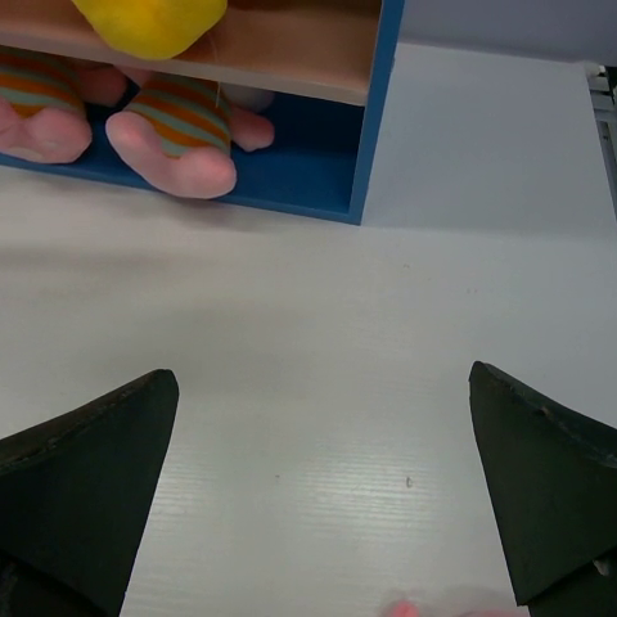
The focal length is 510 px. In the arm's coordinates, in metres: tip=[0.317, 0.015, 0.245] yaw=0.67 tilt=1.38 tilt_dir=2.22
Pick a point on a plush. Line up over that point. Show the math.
Plush: pixel (21, 103)
Where the gripper would land: (309, 497)
Gap right in the image ≈ -0.221 m
Gap up in the image ≈ 0.262 m
Image right, in the arm's axes = (cos(yaw), sin(yaw)) = (cos(0.67), sin(0.67)) = (0.784, 0.621)
Image up, in the arm's axes = (-sin(yaw), cos(yaw)) = (-0.621, 0.784)
Move = gap right × image right + gap up × image up = -0.221 × (0.784, 0.621) + 0.262 × (-0.621, 0.784) = (-0.336, 0.068) m
Target = tip + move = (0.317, 0.015) + (-0.336, 0.068) = (-0.019, 0.083) m
Distance to move = √((-0.336)² + 0.068²) = 0.343 m
Already lined up (within 0.02 m)? 0.343 ≥ 0.02, so no
